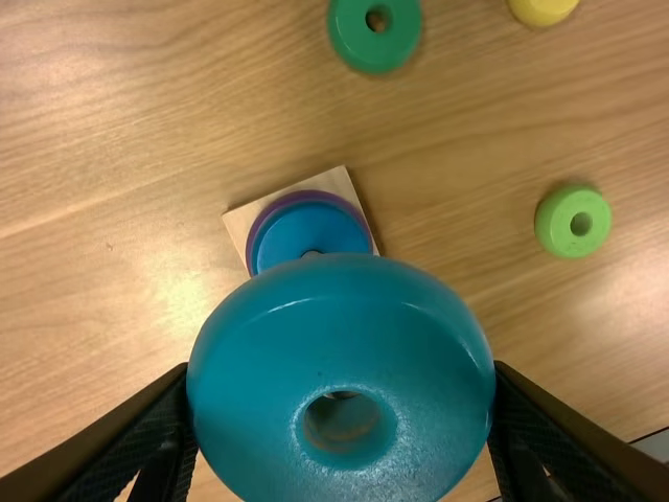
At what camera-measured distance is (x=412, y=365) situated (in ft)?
0.24

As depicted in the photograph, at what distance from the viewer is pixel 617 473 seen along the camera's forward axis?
53 mm

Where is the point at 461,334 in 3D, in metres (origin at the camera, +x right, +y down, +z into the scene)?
(0.023, 0.016, 0.075)

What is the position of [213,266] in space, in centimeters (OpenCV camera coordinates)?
(-8.4, 1.2, 27.7)

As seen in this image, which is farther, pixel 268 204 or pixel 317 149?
pixel 317 149

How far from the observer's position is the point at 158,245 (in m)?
0.27

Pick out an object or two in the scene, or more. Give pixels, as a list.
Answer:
- light blue ring [340,303]
- dark blue ring [304,231]
- purple ring [300,196]

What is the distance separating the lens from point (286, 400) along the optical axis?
2.97 inches

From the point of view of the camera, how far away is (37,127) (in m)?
0.24

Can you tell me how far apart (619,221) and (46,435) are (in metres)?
0.45

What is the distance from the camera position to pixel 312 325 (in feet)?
0.24

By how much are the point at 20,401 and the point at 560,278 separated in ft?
1.32

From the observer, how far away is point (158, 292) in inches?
10.83

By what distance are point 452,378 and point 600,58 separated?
0.31 m

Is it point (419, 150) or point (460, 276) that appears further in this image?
point (460, 276)

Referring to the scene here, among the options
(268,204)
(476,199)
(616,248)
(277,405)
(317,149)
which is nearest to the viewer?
(277,405)

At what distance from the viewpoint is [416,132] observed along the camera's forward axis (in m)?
0.28
